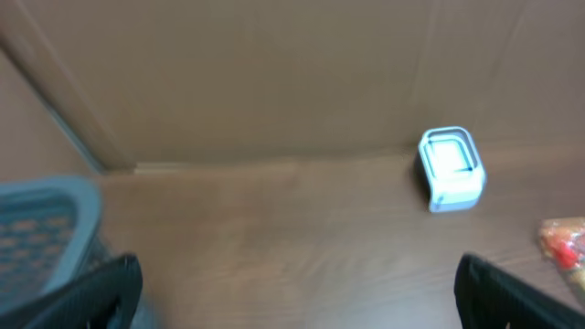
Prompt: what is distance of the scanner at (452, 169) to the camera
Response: About 52.6 centimetres.

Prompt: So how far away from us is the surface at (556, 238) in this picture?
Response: About 46.5 centimetres.

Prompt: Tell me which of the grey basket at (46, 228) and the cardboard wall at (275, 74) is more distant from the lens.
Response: The cardboard wall.

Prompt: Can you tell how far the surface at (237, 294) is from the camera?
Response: About 47.7 centimetres.

